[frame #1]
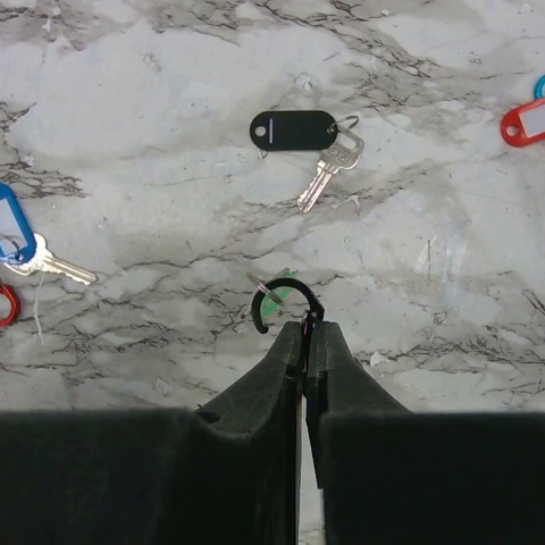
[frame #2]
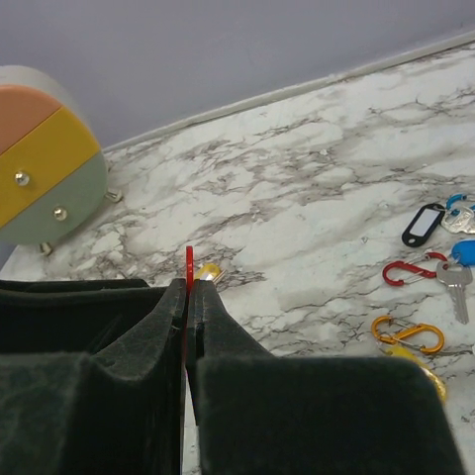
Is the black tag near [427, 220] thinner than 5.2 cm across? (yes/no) Yes
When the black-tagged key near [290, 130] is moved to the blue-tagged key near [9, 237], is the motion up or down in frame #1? Down
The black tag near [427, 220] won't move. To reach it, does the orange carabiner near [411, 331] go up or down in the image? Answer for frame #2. Up
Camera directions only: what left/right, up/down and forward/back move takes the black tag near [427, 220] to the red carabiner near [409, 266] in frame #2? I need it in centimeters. Left: 2.7 cm, down: 4.0 cm, back: 2.0 cm
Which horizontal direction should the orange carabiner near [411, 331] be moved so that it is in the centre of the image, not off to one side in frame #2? Left
